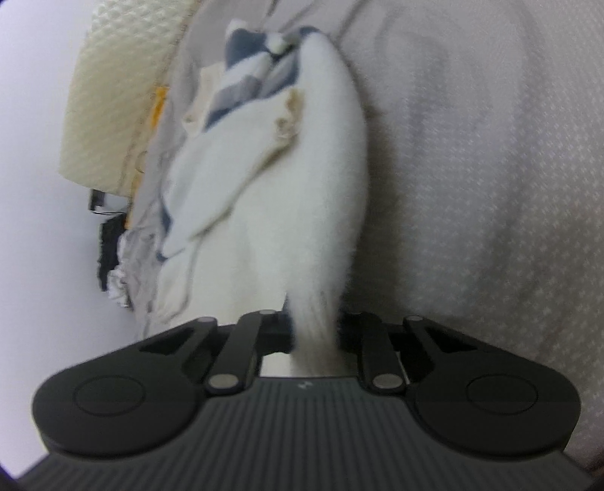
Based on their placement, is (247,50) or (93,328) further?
(93,328)

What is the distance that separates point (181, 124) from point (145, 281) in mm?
387

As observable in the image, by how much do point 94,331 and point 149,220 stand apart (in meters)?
1.139

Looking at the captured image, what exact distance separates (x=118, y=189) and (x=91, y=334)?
2.892 feet

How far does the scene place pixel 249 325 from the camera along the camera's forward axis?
0.088 metres

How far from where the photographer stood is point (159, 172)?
24.79 inches

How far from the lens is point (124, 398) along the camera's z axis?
0.139 feet

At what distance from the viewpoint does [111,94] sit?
71.2 cm

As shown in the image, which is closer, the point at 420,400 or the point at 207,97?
the point at 420,400

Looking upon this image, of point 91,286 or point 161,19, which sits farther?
point 91,286

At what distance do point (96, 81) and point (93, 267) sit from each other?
46.92 inches

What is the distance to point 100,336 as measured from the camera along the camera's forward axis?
1.193 meters

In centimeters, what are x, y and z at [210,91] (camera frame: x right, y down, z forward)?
(-19.4, -28.1, 47.2)

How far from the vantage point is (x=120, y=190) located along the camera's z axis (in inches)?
40.63

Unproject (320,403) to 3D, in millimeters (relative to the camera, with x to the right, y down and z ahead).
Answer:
(2, 35, 50)

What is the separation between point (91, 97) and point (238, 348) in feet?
3.663

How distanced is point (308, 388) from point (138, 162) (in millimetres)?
1188

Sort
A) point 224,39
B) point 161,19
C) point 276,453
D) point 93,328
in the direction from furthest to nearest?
point 93,328 > point 161,19 > point 224,39 > point 276,453

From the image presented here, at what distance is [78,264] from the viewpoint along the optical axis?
1.286 metres

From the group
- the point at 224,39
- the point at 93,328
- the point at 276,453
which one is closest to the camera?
the point at 276,453

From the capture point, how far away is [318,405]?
4.9 centimetres

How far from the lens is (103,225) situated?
1.271 meters

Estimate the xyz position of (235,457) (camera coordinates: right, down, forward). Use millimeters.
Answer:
(-12, 38, 35)
